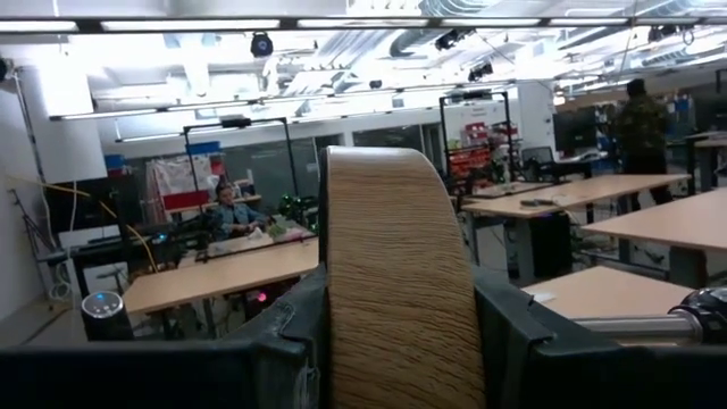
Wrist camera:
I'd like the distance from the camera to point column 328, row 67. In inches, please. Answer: ~199.2in
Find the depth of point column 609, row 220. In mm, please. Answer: ~2245mm
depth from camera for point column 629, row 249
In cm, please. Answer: ~304.4cm
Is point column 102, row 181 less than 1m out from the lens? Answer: no
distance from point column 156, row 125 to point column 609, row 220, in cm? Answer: ~523.8cm
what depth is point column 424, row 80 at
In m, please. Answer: ~5.165m
